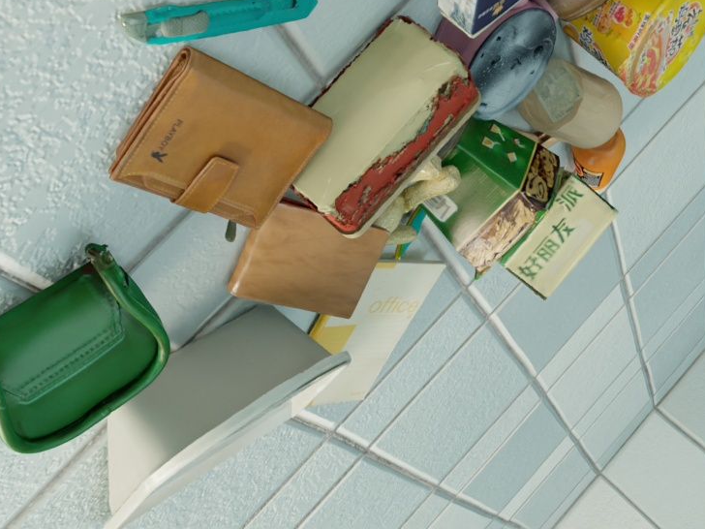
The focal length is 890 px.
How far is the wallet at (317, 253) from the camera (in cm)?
77.6
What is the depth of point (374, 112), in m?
0.68
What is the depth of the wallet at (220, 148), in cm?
63.9
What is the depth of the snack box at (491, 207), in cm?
85.6
